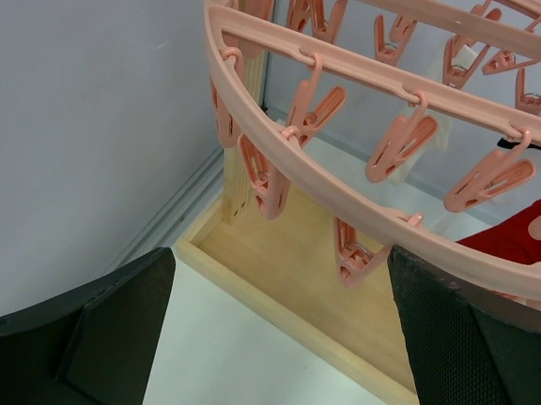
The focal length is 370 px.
(1) In this photo, does point (x=35, y=337) lie less than 1 inch from the point the shot was taken from? Reply YES or NO.
Solution: NO
(2) Give the depth of point (x=183, y=380) relative to the camera. (Unit: inches)
Solution: 19.1
(3) distance point (x=183, y=380) and point (x=150, y=328)
(Unit: inches)
Solution: 16.4
